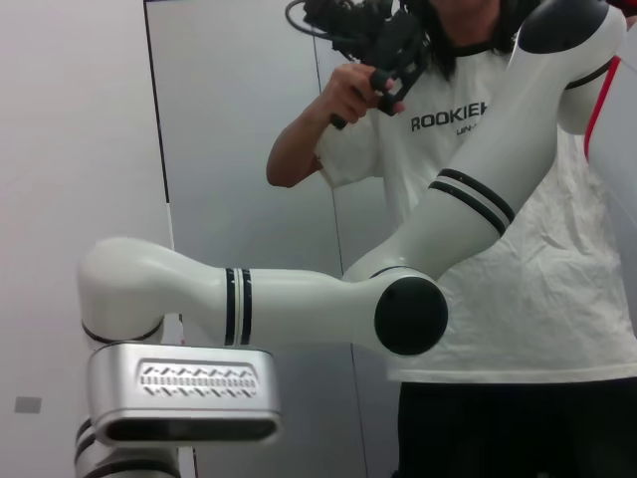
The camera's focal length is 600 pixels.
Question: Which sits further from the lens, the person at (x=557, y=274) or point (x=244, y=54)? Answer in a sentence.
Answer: That's point (x=244, y=54).

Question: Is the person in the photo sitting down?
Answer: No, the person is standing.

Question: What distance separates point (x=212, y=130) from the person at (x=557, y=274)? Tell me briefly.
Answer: Looks like 87 cm.

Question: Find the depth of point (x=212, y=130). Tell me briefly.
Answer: Maybe 142 cm.

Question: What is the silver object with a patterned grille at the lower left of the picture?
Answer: It looks like a silver camera or sensor module with rounded ends, positioned in front of the robot arm.

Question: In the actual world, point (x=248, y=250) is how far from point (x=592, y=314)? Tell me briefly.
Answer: 79 cm

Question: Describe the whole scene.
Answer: A white robot arm with black bands and dark joint caps stretches across the view, with a silver rounded device in front of it at the lower left. Behind it, someone in a white T-shirt and dark bottoms holds up a black device with a cable. The background is a plain, pale panelled wall.

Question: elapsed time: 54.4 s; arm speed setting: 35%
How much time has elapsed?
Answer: The elapsed time is 54.4 seconds.

